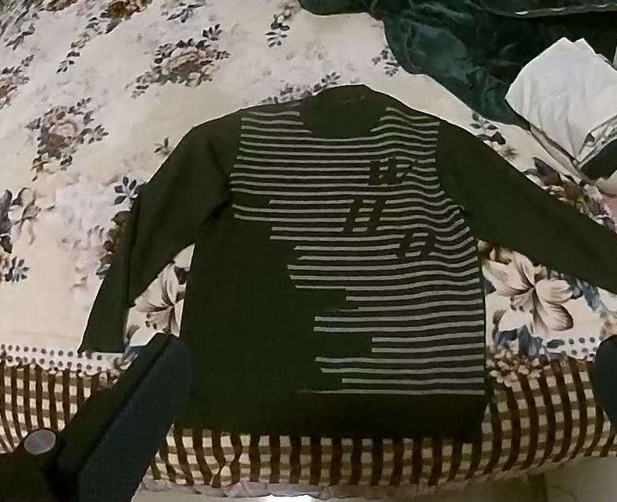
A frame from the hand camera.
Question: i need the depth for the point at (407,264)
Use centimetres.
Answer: 75.8 centimetres

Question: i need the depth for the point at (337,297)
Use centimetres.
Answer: 74.6 centimetres

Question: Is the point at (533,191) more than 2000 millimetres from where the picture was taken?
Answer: No

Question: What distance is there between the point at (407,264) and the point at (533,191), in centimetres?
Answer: 27.8 centimetres

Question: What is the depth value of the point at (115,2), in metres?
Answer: 1.175 metres

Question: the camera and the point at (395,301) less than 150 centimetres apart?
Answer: Yes

